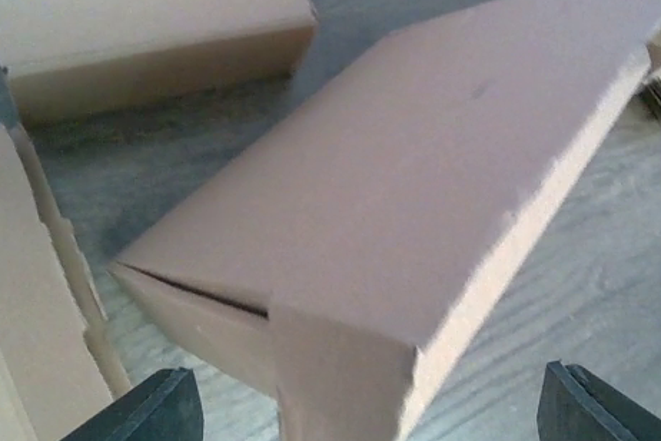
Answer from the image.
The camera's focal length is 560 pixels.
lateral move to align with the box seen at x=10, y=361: 18.2 centimetres to the left.
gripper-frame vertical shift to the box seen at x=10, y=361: 12.3 centimetres down.
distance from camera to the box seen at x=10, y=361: 28.1 centimetres.
